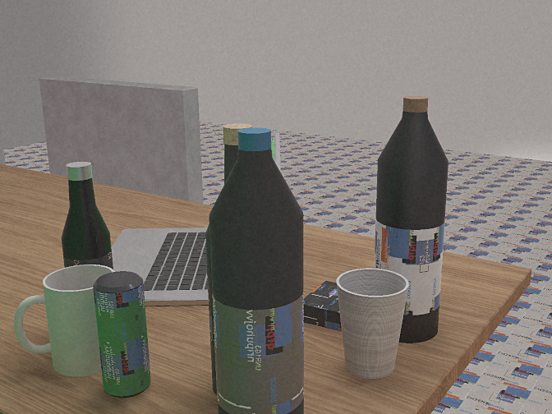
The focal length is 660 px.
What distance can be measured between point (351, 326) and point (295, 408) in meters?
0.141

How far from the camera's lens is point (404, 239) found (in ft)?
2.666

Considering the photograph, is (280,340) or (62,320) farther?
(62,320)

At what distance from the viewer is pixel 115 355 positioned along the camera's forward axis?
0.726m

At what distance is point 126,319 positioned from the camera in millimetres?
716

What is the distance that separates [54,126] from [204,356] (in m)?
1.918

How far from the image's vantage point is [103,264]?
0.851 m

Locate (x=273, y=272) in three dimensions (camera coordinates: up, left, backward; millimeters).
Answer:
(-58, 2, -593)

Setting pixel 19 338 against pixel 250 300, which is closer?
pixel 250 300

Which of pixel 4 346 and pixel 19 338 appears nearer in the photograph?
pixel 19 338

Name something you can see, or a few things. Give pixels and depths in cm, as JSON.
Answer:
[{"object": "can", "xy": [122, 333], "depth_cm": 71.9}, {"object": "bottle", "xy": [413, 216], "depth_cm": 80.2}, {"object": "cup", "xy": [371, 319], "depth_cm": 74.1}, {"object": "mug", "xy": [67, 319], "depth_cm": 77.0}]

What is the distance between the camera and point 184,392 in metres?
0.754

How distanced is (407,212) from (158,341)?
0.364m

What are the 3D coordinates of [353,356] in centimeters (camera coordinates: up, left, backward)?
(-17.4, -9.1, -77.1)

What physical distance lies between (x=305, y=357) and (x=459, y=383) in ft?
4.509

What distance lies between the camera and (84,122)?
2426 mm

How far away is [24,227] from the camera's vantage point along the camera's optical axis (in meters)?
1.336

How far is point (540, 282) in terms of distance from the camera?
2.759m
